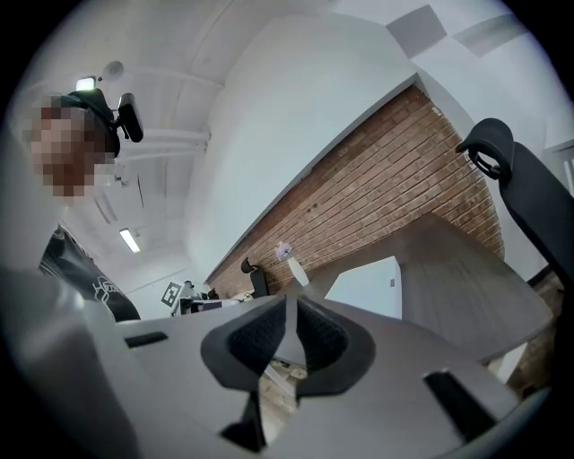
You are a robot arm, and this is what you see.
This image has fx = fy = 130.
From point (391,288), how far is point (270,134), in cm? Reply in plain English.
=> The distance of point (391,288) from point (270,134) is about 118.6cm.
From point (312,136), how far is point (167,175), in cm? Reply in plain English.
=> The distance of point (312,136) from point (167,175) is about 263.2cm.
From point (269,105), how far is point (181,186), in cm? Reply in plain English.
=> The distance of point (269,105) from point (181,186) is about 248.7cm.
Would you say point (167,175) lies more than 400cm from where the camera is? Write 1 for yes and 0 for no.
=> 0
